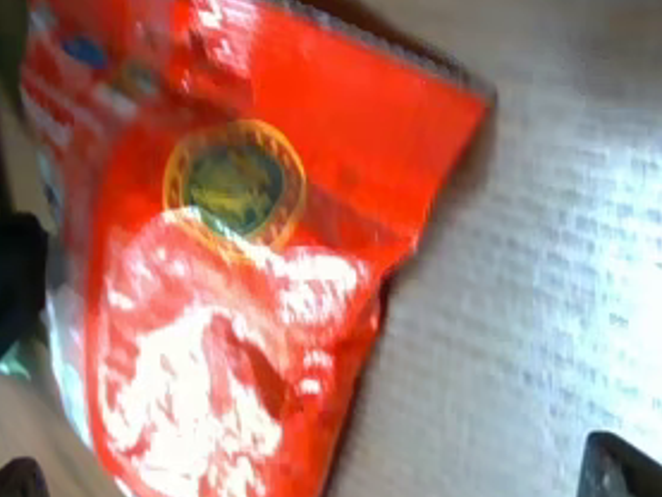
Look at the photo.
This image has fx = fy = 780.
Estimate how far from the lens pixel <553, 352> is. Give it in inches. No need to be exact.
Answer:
Roughly 5 inches
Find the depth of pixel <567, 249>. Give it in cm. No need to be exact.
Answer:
Roughly 13 centimetres
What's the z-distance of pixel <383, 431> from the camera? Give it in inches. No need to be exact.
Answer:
Roughly 7 inches
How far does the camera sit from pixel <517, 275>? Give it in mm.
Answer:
Roughly 137 millimetres
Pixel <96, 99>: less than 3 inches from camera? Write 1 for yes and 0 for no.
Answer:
0
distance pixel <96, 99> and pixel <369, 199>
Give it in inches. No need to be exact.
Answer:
Roughly 3 inches
